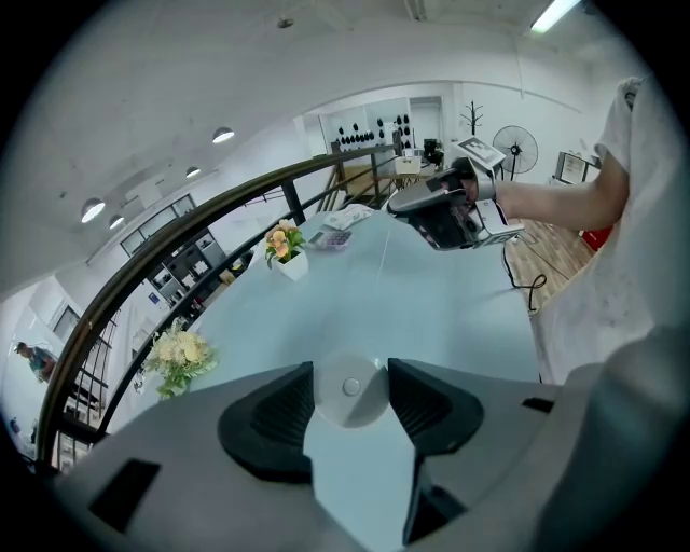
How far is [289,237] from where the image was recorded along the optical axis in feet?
1.24

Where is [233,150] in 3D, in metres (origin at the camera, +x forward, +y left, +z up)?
(3.370, 3.300, 3.754)

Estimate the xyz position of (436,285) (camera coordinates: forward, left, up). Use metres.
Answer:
(0.330, -0.193, -0.011)

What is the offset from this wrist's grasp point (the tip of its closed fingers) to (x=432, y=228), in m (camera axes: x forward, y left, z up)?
(0.110, -0.118, 0.131)

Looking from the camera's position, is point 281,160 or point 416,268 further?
point 281,160

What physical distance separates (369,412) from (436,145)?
5478 mm

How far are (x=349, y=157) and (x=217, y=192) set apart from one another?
19.127 ft

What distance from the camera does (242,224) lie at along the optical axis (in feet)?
14.81

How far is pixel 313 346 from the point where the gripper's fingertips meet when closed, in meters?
0.20

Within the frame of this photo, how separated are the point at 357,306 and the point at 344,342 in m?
0.08

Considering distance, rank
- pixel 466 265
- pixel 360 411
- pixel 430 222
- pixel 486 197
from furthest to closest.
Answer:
pixel 466 265 > pixel 430 222 > pixel 486 197 > pixel 360 411

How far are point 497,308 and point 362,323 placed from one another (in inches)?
10.66

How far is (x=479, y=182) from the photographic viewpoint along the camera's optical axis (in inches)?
5.91

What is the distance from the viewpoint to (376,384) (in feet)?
0.29

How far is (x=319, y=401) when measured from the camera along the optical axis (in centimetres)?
8.7

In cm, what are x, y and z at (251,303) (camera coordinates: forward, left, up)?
(39.6, 25.7, -6.3)

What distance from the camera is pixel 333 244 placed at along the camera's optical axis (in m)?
0.49

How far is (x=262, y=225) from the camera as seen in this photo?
13.706 feet

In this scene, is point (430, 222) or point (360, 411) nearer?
point (360, 411)

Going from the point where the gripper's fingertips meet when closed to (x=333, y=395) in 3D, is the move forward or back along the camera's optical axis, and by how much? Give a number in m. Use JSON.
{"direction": "back", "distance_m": 0.022}

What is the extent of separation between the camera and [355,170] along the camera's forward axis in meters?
3.60

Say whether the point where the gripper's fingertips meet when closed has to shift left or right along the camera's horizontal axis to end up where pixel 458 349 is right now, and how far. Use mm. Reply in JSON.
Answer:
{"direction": "right", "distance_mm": 172}

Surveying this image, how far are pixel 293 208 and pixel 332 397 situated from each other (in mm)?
902

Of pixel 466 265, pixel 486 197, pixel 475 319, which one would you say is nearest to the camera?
pixel 486 197

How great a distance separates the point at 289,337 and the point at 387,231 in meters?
0.45

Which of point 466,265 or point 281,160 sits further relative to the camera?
point 281,160

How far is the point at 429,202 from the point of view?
18.8 centimetres
